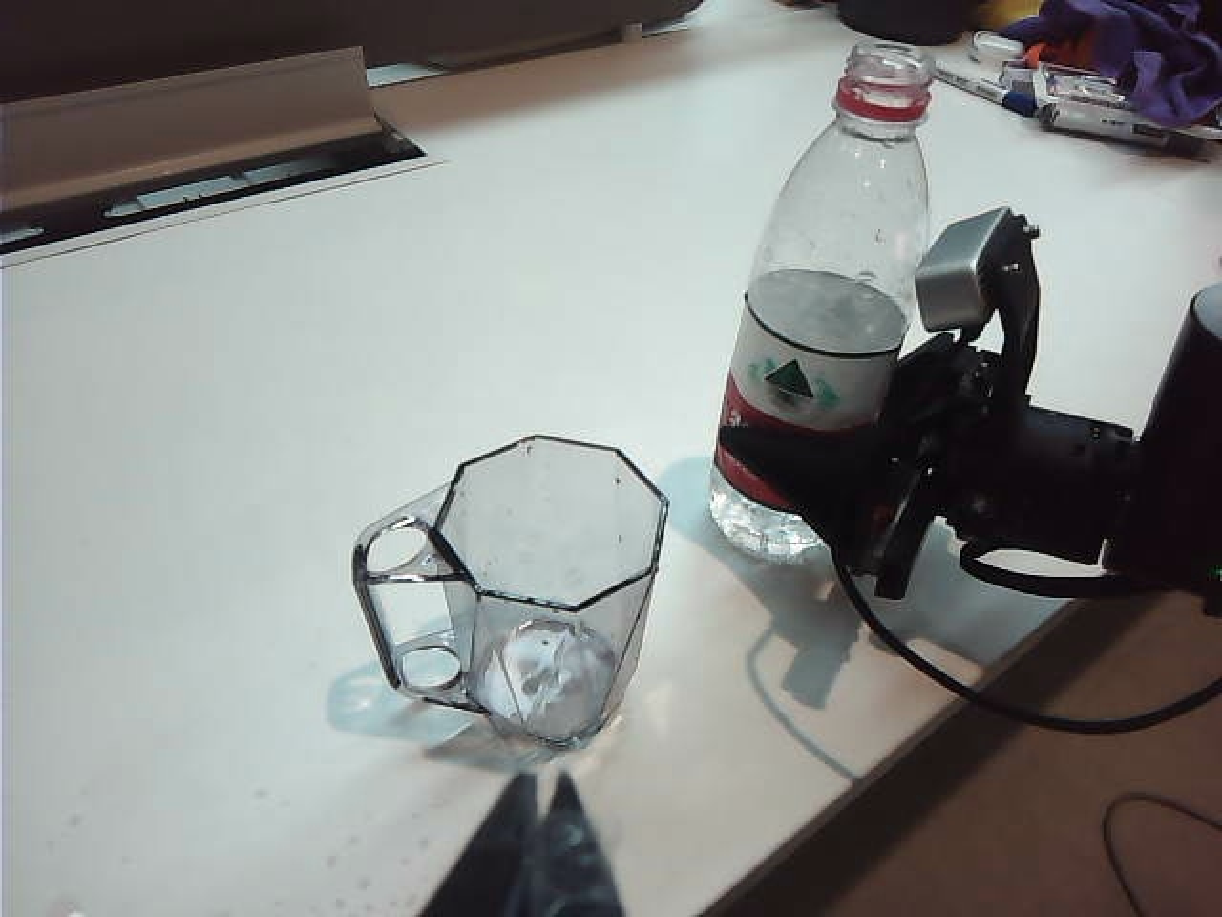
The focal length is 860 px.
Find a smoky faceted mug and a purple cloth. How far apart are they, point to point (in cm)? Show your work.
Smoky faceted mug: pixel (545, 526), depth ≈ 33.0 cm
Purple cloth: pixel (1152, 48), depth ≈ 80.3 cm
Gap across the image ≈ 65.8 cm
Depth gap = 80.3 - 33.0 = 47.3 cm
Distance = sqrt(gap across the image^2 + depth gap^2) = sqrt(65.8^2 + 47.3^2) = 81.0 cm
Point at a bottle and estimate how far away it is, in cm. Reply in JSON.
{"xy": [846, 237], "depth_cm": 31.6}
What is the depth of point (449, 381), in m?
0.499
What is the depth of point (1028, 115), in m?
0.869
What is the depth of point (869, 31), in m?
1.017
